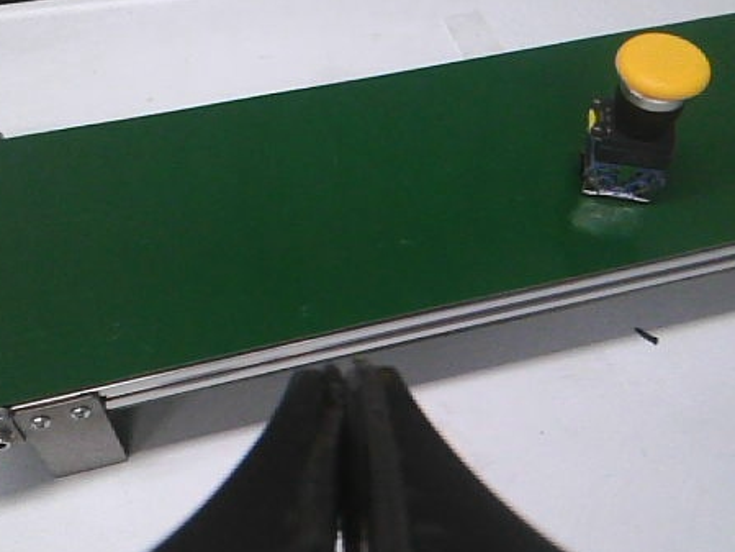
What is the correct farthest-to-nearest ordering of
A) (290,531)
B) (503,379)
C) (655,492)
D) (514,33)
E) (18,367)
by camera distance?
(514,33) > (503,379) > (655,492) > (18,367) > (290,531)

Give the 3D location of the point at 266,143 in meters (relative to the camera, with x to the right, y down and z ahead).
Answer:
(-0.052, -0.067, 0.403)

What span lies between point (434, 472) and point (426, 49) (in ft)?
1.646

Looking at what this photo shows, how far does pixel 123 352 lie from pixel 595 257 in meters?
0.212

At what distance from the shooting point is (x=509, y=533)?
74mm

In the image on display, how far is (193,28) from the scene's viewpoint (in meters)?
0.553

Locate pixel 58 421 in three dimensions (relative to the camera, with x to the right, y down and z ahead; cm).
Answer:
(-12.7, 6.0, 33.1)

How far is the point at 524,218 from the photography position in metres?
0.382

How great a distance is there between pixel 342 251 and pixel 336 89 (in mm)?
107

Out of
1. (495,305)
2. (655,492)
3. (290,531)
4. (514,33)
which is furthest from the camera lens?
(514,33)

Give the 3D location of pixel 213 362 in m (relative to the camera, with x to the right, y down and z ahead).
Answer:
(-0.064, 0.036, 0.336)

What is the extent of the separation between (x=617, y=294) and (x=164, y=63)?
13.06 inches

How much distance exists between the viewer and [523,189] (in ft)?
1.288

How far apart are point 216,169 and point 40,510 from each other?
0.176 m

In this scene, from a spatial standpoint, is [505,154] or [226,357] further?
[505,154]

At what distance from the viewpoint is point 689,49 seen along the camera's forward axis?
345mm

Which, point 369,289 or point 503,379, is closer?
point 369,289

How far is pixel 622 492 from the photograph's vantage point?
385mm

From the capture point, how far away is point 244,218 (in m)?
0.375

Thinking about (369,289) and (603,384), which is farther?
(603,384)

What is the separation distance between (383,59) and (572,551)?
13.09 inches

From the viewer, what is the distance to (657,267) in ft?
1.230

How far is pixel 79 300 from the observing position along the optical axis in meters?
0.346
